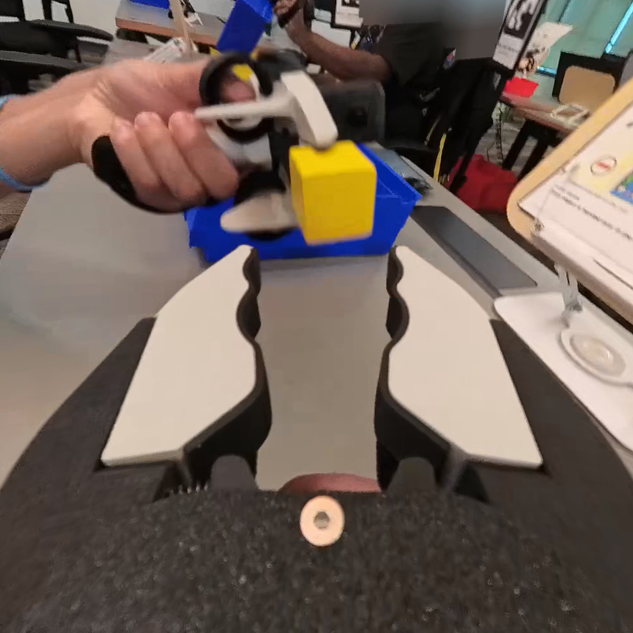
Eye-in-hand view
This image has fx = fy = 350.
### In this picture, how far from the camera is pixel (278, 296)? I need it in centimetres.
41.5 cm

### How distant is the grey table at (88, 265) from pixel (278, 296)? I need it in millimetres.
210 mm

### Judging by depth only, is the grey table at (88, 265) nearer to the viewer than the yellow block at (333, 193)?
No

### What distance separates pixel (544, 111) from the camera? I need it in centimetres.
224.7 cm

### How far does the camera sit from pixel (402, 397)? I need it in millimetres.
73 mm

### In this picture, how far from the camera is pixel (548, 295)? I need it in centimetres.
52.4 cm

